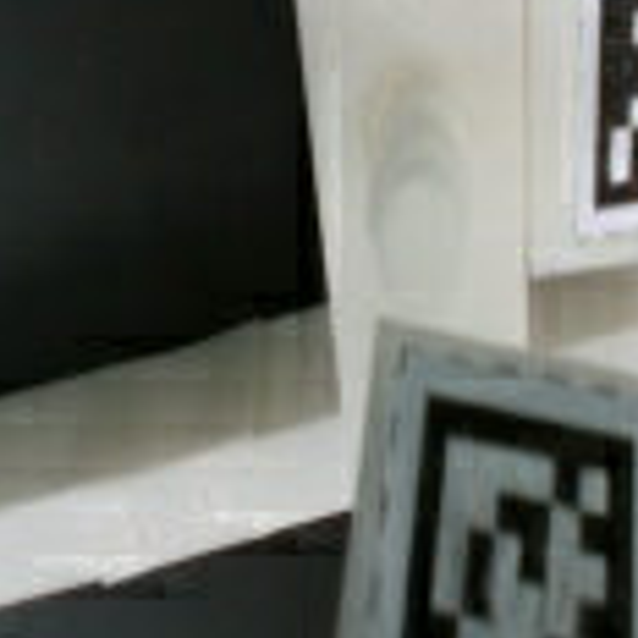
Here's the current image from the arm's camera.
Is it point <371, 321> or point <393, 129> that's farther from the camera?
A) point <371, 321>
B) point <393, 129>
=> A)
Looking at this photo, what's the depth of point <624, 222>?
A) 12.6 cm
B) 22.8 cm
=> A)
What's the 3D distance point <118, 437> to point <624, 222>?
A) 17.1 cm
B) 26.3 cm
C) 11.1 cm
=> A)
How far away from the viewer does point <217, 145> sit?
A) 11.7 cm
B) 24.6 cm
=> B)
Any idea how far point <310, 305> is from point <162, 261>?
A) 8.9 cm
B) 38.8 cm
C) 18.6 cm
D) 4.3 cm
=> D)
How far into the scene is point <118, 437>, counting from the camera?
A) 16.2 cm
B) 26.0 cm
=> B)
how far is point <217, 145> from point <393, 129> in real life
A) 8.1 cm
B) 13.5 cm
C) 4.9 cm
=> B)
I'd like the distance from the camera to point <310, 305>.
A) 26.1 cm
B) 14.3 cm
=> A)
